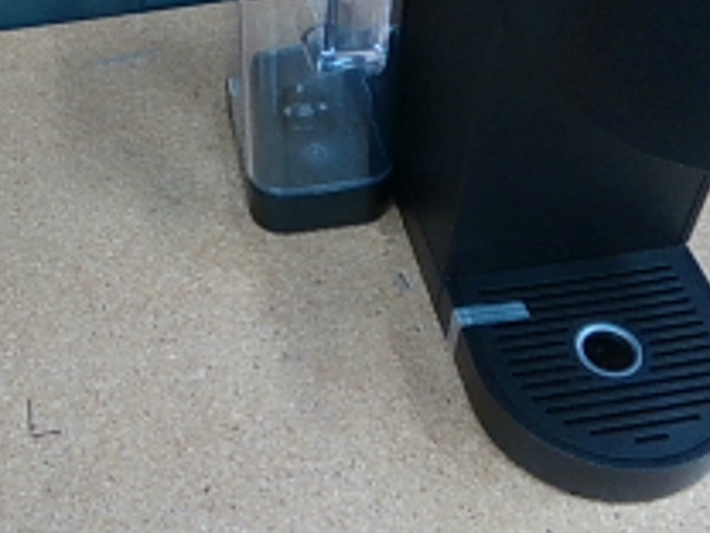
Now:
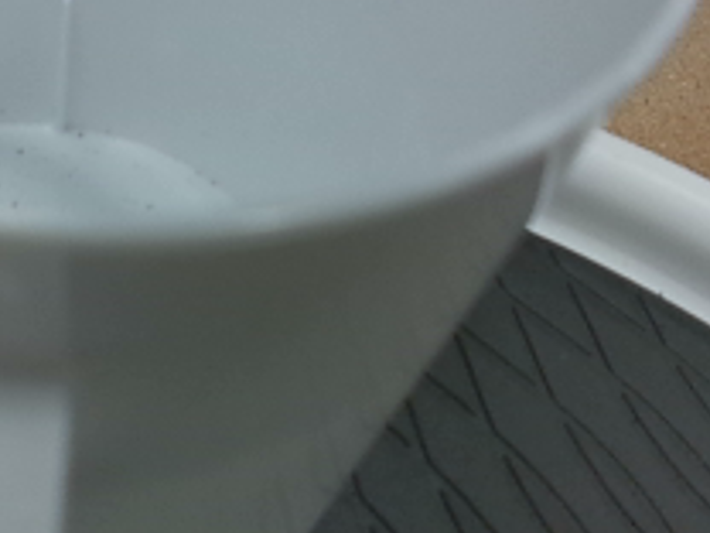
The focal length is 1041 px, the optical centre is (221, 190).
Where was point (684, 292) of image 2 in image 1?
out of view
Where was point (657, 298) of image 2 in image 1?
out of view
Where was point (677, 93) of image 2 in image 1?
out of view
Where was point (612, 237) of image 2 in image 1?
out of view
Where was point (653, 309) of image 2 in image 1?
out of view
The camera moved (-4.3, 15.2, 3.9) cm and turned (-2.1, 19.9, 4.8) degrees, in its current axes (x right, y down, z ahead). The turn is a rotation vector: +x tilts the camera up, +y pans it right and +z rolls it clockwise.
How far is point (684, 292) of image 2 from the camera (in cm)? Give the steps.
Match in image 1: out of view, so can't triangulate
Depth ≈ 14.3 cm
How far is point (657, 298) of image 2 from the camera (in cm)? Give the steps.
Match in image 1: out of view, so can't triangulate
Depth ≈ 14.4 cm
